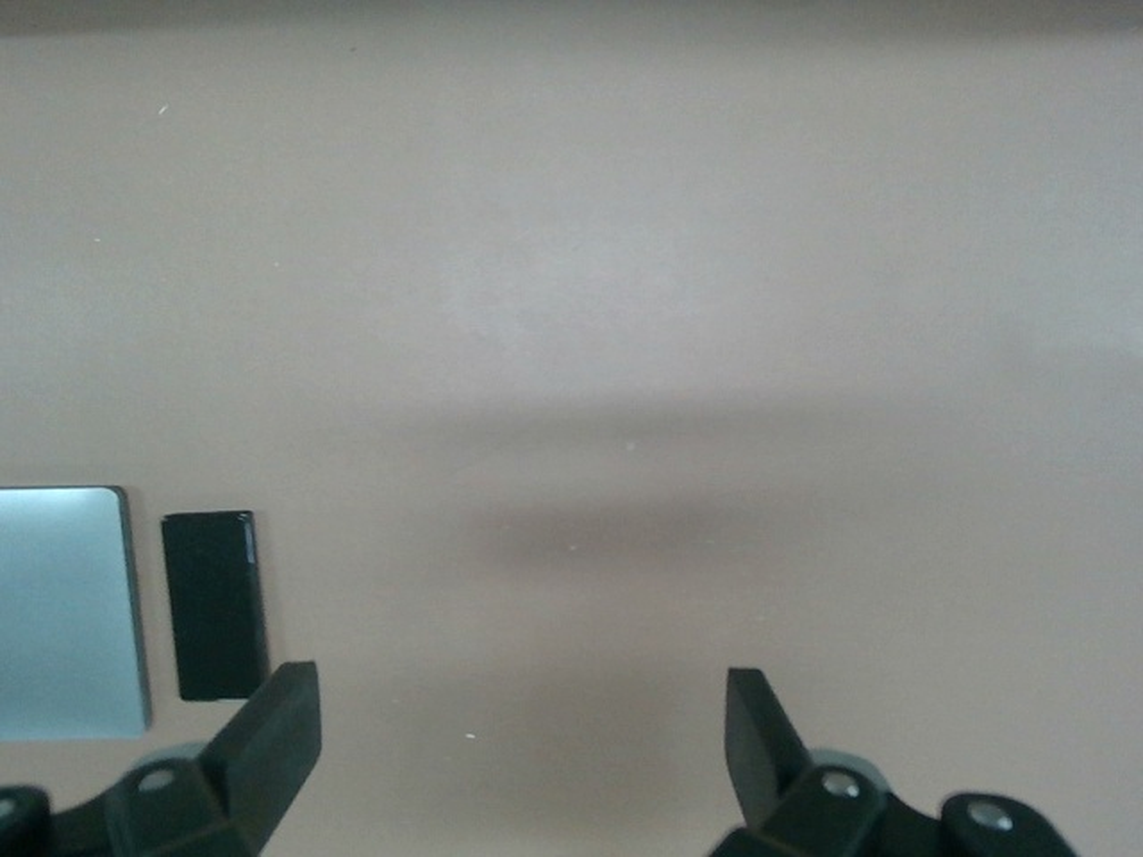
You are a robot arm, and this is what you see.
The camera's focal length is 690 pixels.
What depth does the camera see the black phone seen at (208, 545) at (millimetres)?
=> Approximately 552 millimetres.
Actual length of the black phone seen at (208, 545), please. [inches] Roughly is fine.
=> Approximately 6 inches.
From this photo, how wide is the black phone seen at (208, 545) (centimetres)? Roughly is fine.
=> Approximately 7 centimetres.
